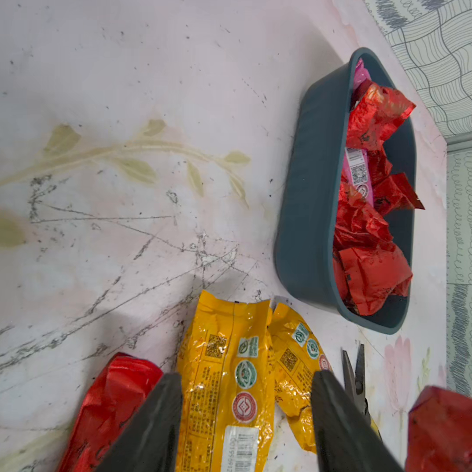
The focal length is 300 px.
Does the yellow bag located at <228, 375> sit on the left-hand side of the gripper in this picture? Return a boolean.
true
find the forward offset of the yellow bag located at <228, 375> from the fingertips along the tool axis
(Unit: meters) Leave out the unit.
0.06
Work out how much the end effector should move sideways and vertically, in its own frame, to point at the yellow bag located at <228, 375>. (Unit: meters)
left: 0.01 and down: 0.08
